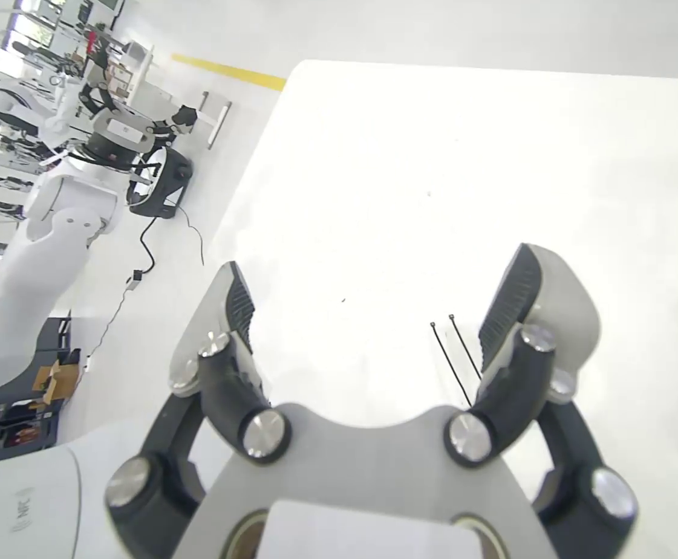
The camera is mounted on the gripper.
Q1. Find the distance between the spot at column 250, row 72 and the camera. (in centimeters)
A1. roughly 227 cm

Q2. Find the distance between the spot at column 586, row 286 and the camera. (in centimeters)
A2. roughly 23 cm

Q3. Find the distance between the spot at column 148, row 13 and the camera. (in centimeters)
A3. roughly 433 cm

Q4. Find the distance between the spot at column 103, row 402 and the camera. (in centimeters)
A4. roughly 316 cm

